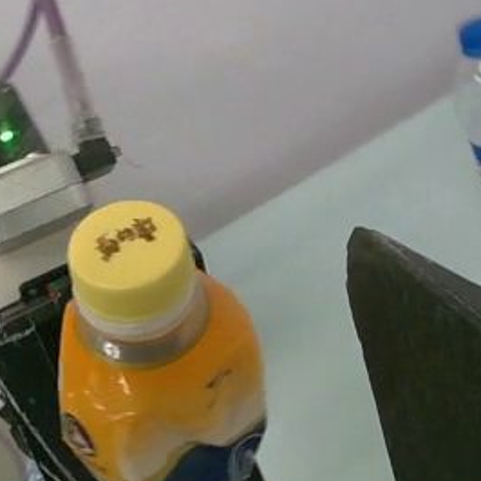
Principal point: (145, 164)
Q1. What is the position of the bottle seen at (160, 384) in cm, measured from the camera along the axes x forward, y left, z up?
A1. 17.5, -0.4, -5.5

